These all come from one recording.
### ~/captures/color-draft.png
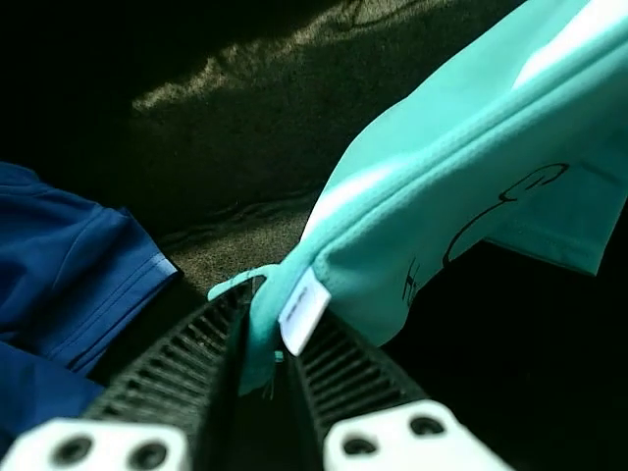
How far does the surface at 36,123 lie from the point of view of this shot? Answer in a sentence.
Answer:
The surface at 36,123 appears at a camera distance of 33.4cm.
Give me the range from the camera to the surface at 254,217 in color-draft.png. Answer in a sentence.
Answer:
Along the camera's viewing axis, the surface at 254,217 in color-draft.png is 30.6cm out.
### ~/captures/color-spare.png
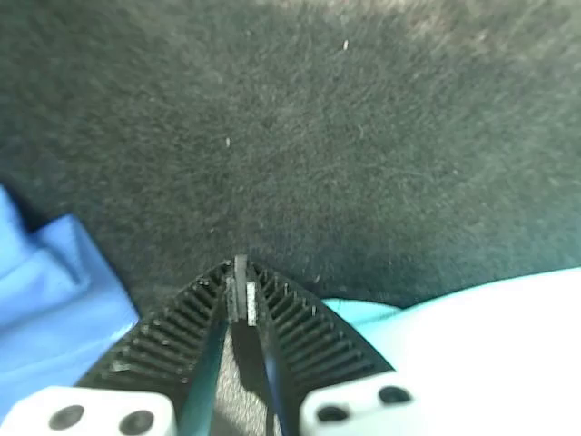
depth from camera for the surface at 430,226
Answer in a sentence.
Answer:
From where the picture was taken, the surface at 430,226 is about 13.3cm away.
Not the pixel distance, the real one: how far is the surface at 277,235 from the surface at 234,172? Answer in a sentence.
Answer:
The surface at 234,172 lies at a distance from the surface at 277,235 of about 2.5cm.
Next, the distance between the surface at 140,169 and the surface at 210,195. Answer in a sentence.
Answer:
A string stretched from the surface at 140,169 to the surface at 210,195 would measure 2.2cm.
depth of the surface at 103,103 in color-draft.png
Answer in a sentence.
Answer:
The image puts the surface at 103,103 in color-draft.png at a depth of 32.7cm.
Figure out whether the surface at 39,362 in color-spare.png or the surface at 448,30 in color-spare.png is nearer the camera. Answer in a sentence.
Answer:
Checking the surface at 448,30 in color-spare.png against the surface at 39,362 in color-spare.png, the one with less depth is the surface at 448,30 in color-spare.png.
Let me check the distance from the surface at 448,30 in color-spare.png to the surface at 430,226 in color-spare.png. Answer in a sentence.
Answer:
The distance of the surface at 448,30 in color-spare.png from the surface at 430,226 in color-spare.png is about 5.8cm.
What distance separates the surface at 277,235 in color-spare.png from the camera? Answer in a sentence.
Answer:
The camera is separated from the surface at 277,235 in color-spare.png by 13.4cm.
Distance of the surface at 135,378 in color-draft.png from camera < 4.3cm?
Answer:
no
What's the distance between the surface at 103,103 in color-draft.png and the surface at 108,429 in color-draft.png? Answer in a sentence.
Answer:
The surface at 108,429 in color-draft.png lies at a distance from the surface at 103,103 in color-draft.png of about 30.5cm.
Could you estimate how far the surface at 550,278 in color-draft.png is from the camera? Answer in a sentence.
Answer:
The surface at 550,278 in color-draft.png lies at roughly 27.4cm from the camera.
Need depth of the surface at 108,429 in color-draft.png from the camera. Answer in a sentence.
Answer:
The surface at 108,429 in color-draft.png is at a depth of 7.3cm.
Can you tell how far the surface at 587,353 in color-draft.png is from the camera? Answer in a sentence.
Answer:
The surface at 587,353 in color-draft.png sits 26.9cm from the camera.
